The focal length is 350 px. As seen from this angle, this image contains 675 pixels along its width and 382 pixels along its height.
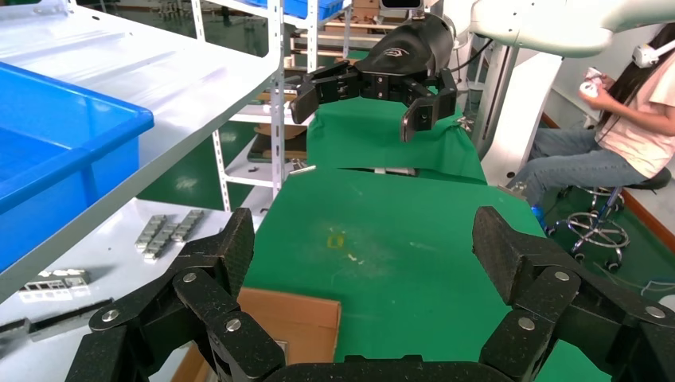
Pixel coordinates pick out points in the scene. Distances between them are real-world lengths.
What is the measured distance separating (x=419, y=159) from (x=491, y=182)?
0.834 metres

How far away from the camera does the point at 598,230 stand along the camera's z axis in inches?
82.39

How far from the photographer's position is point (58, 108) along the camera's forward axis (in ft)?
1.114

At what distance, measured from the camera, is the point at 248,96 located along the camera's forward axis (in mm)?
567

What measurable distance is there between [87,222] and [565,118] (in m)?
3.828

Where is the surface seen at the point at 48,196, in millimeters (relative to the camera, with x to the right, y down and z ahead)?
(-212, 1, 251)

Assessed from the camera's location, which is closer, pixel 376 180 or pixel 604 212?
pixel 376 180

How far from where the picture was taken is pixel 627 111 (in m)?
1.460

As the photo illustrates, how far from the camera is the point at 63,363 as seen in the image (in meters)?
0.572

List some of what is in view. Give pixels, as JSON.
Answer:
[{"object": "seated person", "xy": [629, 119]}]

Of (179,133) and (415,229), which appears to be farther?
(415,229)

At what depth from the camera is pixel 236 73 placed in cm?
63.7

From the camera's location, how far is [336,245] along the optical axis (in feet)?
2.224

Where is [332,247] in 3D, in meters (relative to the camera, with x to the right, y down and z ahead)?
(-0.012, 0.102, 0.672)

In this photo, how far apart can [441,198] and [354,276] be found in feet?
1.115

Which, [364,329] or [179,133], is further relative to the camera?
[364,329]

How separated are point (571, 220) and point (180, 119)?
238.8cm

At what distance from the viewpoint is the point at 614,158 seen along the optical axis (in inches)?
61.38
